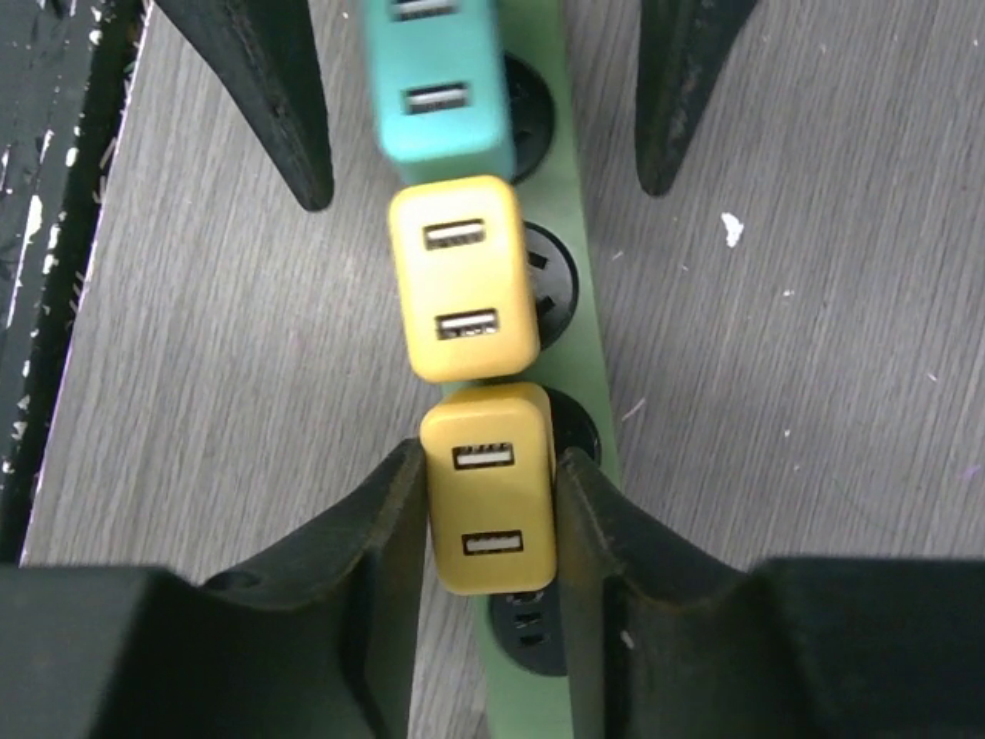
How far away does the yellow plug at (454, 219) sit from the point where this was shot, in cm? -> Around 13.0 cm.
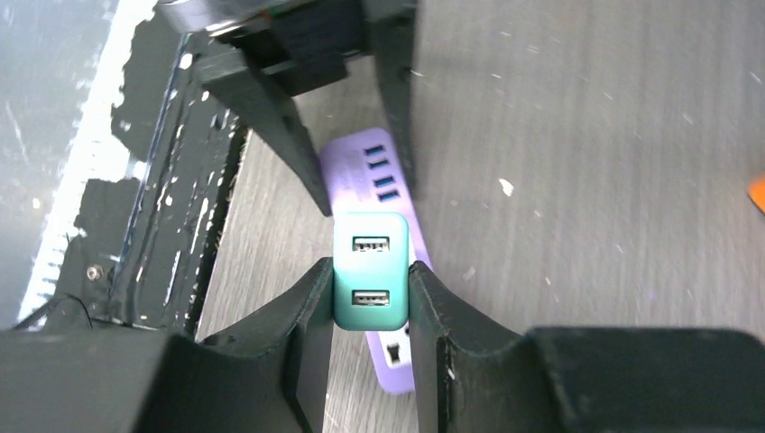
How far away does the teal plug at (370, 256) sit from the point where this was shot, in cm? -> Around 13.1 cm.
